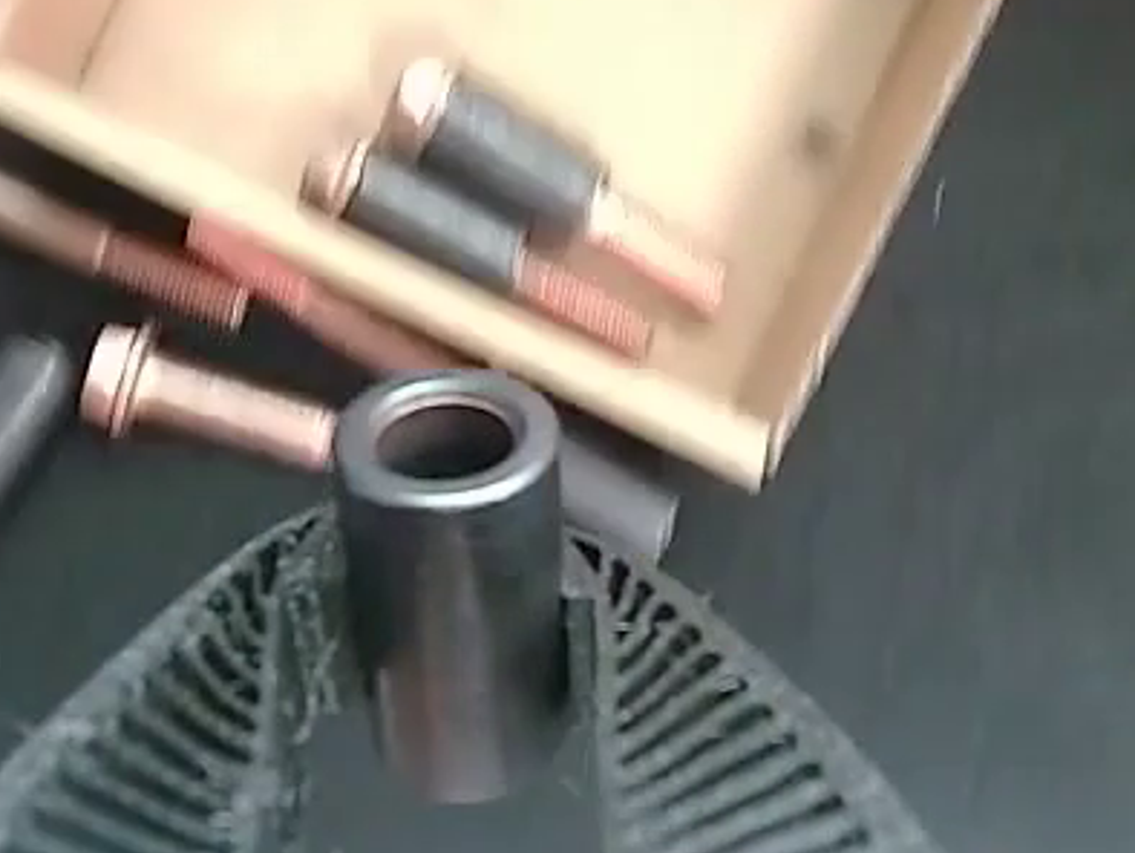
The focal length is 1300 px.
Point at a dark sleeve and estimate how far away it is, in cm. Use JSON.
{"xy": [453, 632], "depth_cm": 11.2}
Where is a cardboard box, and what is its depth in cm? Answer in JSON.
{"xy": [897, 110], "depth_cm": 26.8}
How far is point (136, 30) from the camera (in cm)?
26.8
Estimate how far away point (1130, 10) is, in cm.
27.6
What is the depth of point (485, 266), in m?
0.259
